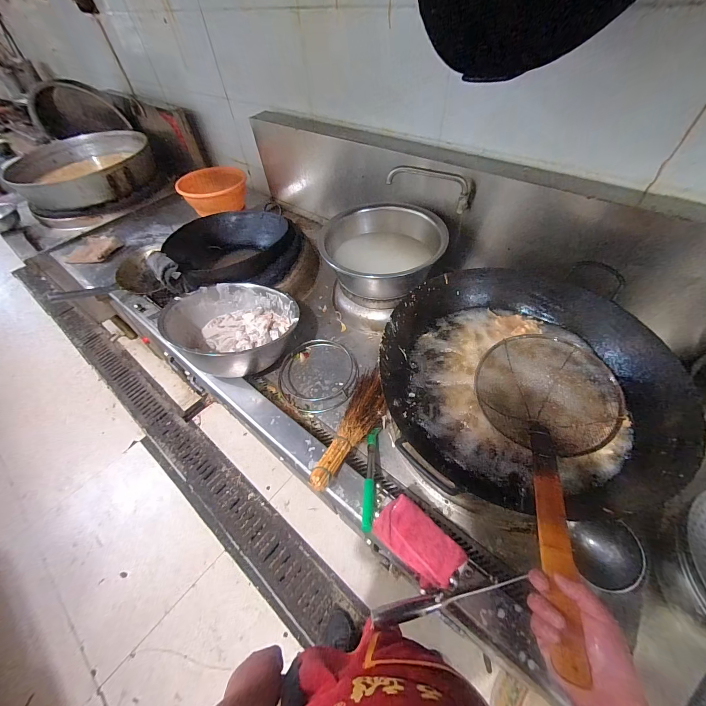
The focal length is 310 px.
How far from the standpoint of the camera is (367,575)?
1.30 meters

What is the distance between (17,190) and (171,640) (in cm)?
240.2

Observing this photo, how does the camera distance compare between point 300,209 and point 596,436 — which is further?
point 300,209

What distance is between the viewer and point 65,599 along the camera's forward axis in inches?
50.39

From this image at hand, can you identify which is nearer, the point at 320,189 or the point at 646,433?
the point at 646,433

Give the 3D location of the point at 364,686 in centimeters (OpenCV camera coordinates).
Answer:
(1.2, 35.3, 32.6)

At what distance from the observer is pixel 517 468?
1.969ft

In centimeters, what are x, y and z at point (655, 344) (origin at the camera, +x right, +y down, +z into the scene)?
(67.3, -1.9, 68.5)

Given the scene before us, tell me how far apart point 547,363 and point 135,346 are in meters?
2.44

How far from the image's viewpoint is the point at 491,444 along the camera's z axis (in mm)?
630

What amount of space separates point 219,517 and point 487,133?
189.8cm

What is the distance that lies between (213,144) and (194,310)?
1.43m

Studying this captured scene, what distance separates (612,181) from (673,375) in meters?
0.57

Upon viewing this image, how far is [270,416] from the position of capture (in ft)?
2.80

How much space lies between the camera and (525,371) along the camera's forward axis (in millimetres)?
702

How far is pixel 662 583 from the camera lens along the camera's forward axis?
57.1cm

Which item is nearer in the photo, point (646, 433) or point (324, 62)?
point (646, 433)

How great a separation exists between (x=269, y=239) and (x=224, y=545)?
1.39 m

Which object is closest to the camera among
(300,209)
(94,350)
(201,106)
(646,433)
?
(646,433)

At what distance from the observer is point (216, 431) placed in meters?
1.76

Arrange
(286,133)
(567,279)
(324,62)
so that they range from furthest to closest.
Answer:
(286,133) → (324,62) → (567,279)

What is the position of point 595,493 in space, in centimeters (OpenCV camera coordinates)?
(52.4, 30.4, 66.5)

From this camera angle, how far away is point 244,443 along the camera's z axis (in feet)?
5.51
